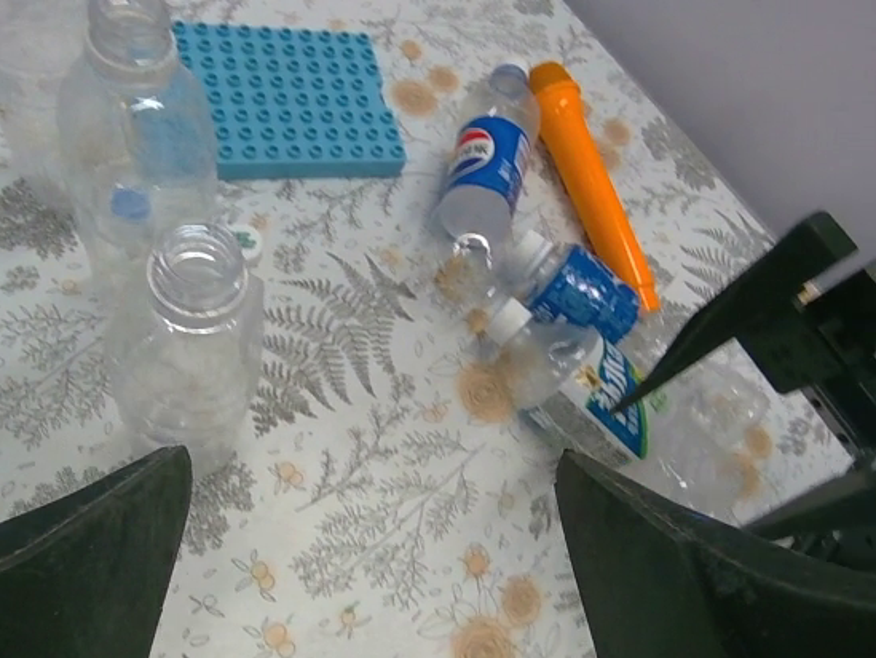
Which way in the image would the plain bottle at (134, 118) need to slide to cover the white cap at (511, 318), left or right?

right

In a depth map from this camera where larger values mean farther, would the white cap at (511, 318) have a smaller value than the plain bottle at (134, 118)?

no

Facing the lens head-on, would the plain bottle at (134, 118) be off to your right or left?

right

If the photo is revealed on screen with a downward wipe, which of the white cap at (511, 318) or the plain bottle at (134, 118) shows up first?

the plain bottle

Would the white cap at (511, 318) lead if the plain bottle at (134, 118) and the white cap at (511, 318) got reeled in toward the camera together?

no

